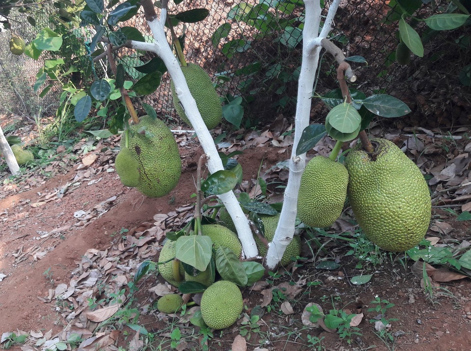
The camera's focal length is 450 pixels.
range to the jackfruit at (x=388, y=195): 1.35 m
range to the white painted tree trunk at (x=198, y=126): 1.75 m
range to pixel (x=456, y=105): 2.37 m
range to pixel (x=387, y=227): 1.37 m
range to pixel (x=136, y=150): 1.75 m
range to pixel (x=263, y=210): 1.92 m
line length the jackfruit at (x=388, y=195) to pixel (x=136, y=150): 0.95 m
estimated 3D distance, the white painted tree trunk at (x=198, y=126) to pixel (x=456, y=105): 1.45 m
